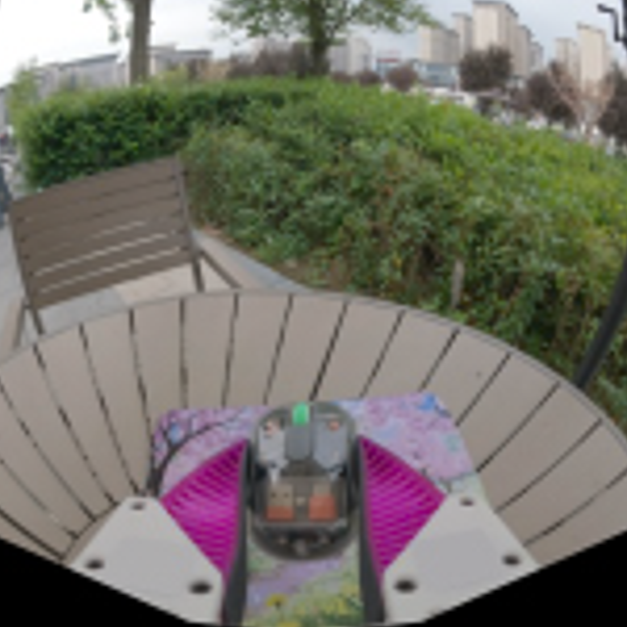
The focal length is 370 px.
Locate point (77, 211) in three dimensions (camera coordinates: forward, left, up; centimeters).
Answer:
(75.3, 59.3, 25.5)

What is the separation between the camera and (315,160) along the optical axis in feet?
7.53

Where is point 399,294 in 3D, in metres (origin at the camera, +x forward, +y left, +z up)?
(1.773, -0.423, 0.092)

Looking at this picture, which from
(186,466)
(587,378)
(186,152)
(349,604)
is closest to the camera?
(349,604)

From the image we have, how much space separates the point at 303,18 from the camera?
14.605ft

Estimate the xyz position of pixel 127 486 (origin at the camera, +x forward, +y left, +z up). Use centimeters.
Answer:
(24.5, 15.0, -14.2)

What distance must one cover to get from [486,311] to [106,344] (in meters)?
1.44

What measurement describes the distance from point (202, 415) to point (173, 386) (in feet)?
0.18

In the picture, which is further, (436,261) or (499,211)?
(436,261)

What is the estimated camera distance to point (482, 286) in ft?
4.81

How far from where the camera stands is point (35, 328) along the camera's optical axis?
29.24 inches

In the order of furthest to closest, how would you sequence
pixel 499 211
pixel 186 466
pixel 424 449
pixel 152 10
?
pixel 152 10 > pixel 499 211 > pixel 424 449 > pixel 186 466

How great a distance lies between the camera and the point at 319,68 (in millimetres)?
4976

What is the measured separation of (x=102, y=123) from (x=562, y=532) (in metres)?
3.54

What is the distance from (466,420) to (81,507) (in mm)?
350

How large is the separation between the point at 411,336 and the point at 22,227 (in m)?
0.91

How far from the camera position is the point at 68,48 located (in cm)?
299.1

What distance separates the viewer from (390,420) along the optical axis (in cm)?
31.6

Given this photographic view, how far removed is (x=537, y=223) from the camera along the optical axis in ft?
3.96

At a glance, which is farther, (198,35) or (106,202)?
(198,35)

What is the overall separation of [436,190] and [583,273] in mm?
822

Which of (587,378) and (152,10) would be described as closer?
(587,378)

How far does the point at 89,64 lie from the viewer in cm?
334.8
